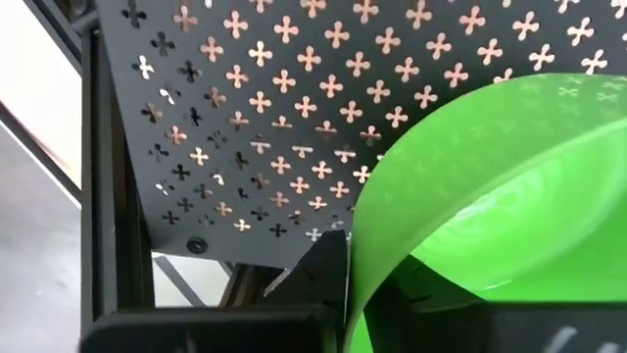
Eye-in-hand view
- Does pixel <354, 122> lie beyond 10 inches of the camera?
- No
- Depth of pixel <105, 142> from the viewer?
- I'd say 6.1 inches.
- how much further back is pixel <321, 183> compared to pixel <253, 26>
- It's 1.1 inches deeper.
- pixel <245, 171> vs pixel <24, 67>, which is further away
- pixel <24, 67>
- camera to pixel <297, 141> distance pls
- I'd say 4.8 inches.
